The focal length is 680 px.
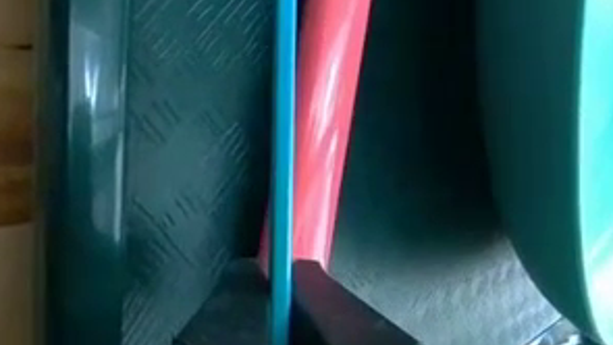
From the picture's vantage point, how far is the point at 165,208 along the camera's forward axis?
0.103 metres

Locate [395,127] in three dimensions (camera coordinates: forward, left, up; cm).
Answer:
(15.5, -2.0, 1.0)

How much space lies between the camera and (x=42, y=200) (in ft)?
0.275

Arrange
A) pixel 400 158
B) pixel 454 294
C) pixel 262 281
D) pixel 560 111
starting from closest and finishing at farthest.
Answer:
pixel 262 281, pixel 560 111, pixel 400 158, pixel 454 294

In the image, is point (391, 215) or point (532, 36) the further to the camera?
point (391, 215)

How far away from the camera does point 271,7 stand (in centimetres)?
11.5

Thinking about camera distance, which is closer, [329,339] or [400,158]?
[329,339]

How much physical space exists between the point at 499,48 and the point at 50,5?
9.6 cm

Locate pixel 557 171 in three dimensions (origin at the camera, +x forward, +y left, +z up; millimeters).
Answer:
(139, -49, 0)

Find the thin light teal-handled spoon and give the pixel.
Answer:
(285, 111)

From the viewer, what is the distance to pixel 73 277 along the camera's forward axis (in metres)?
0.086

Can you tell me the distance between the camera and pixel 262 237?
12.0 cm

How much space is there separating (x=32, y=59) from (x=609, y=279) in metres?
0.210

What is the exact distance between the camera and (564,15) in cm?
12.6

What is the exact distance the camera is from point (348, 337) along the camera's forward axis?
7.8 centimetres

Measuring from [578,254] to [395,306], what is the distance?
0.148ft

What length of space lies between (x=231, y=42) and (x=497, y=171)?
78 mm

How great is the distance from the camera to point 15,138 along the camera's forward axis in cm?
8.3
